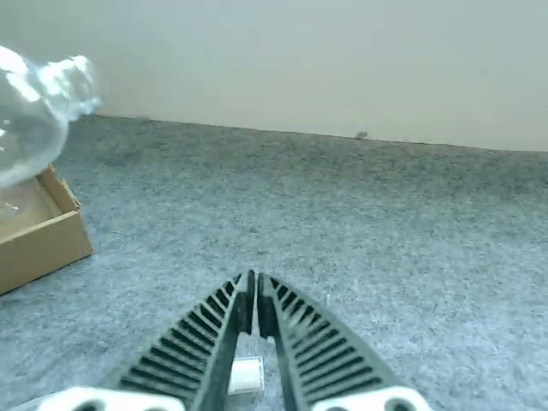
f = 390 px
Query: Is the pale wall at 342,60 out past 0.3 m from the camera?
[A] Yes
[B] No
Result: [A] Yes
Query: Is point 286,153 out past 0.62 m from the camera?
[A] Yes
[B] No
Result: [B] No
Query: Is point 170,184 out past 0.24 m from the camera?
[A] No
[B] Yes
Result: [B] Yes
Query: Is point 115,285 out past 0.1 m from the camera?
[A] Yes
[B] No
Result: [A] Yes
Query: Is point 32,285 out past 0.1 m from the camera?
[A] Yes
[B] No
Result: [A] Yes
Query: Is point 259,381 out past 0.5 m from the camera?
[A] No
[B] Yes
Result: [A] No
